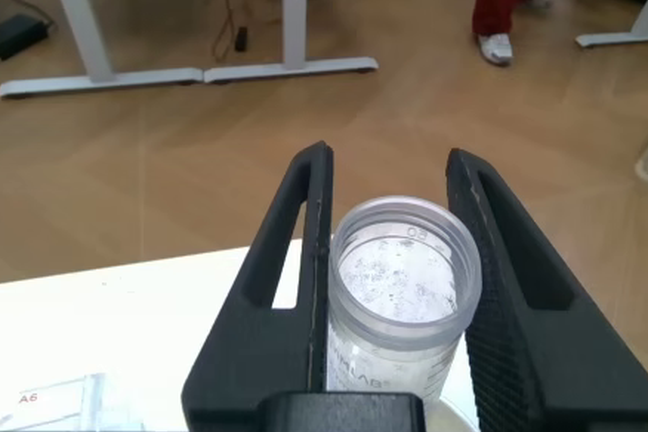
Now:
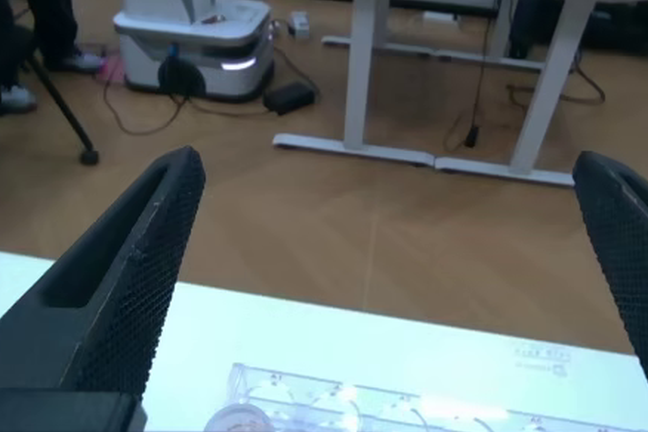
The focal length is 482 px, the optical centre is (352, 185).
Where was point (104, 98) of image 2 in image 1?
out of view
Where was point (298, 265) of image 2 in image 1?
[54, 231]
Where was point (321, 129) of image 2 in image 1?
[61, 66]
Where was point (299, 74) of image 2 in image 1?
[23, 5]
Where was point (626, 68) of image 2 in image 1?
out of view
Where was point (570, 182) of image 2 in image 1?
[346, 67]
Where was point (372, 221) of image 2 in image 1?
[139, 157]
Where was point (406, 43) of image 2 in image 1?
out of view
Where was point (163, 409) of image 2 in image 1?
out of view
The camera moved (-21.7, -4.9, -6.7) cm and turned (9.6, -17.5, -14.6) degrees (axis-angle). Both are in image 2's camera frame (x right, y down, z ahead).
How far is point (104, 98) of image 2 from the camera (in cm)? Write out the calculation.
Same point in image 1: out of view, so can't triangulate
Depth by eye ≈ 195.5 cm
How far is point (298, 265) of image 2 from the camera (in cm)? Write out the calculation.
Same point in image 1: (54, 231)
Lens distortion: small
Corrected for the turn = (54, 231) rotated by (-9.6, 17.5, 14.6) degrees = (214, 251)
Shift in x = 214 - 298 = -84 px
Pixels from centre = 214 - 352 = -138 px
Depth = (focal length · move right - pixels from centre · move ahead) / shift = (482 · (-21.7) - (-138) · (-6.7)) / (-84) = (-10459.4 - 924.6) / (-84) = -11384 / (-84) = 135.5 cm
